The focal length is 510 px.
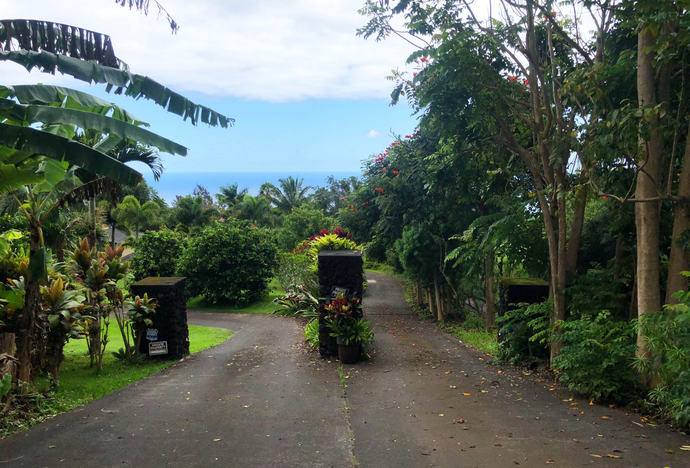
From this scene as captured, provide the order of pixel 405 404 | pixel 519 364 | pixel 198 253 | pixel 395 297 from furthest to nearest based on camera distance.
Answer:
1. pixel 395 297
2. pixel 198 253
3. pixel 519 364
4. pixel 405 404

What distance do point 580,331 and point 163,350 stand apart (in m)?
7.27

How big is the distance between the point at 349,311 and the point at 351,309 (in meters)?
0.09

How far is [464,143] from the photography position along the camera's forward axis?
30.8 feet

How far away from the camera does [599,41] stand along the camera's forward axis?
7.56 meters

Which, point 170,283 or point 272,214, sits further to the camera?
point 272,214

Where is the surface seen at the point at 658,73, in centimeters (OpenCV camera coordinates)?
(402, -206, 657)

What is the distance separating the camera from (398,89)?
32.5 ft

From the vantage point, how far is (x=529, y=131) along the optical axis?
1002 cm

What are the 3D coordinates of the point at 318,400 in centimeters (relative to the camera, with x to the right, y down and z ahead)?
(-36, 229, 704)

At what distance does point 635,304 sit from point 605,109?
9.42 ft

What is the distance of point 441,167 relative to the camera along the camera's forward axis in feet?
33.0

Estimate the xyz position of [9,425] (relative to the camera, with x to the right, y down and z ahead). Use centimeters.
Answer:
(-364, 208, 555)

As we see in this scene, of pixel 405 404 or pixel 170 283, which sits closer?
pixel 405 404

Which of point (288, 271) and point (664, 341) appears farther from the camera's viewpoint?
point (288, 271)

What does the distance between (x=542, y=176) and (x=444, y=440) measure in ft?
17.0

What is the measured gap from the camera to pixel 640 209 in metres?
6.33

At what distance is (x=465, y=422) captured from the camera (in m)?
5.83

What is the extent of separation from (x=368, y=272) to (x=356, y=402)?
27781 mm

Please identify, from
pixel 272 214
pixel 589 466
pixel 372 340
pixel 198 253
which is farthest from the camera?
pixel 272 214

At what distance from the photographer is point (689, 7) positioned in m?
5.00

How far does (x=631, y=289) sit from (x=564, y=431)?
10.9ft

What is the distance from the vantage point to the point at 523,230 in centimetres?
886
